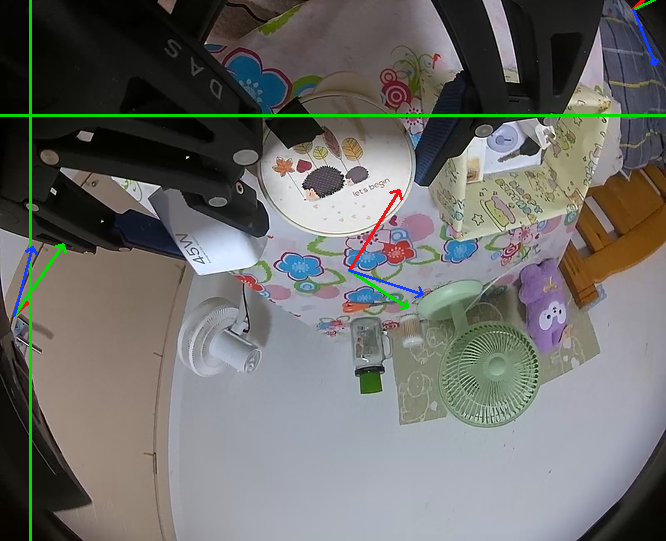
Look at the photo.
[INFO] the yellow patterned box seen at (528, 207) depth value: 232 mm
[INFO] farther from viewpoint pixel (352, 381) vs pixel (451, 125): Pixel (352, 381)
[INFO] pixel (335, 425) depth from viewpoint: 612 mm
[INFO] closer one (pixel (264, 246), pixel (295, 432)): Pixel (264, 246)
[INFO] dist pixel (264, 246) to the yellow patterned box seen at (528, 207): 288 mm
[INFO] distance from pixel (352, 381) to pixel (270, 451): 381 mm
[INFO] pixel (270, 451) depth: 629 mm
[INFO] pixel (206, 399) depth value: 860 mm
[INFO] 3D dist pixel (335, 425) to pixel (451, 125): 769 mm
